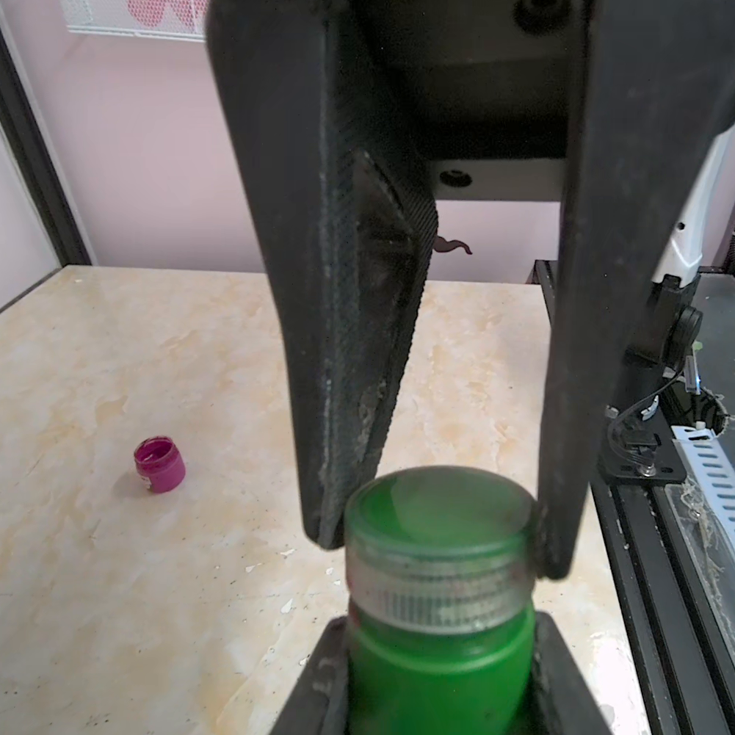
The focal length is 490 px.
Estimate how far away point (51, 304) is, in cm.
65.9
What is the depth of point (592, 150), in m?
0.061
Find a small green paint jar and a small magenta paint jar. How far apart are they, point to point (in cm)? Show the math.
Small green paint jar: pixel (437, 699), depth ≈ 7.3 cm
Small magenta paint jar: pixel (158, 464), depth ≈ 40.4 cm
Offset in the image plane ≈ 22.6 cm
Depth offset = 40.4 - 7.3 = 33.1 cm
Distance = √(offset in the image plane² + depth offset²) = √(22.6² + 33.1²) = 40.1 cm
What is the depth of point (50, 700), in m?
0.295
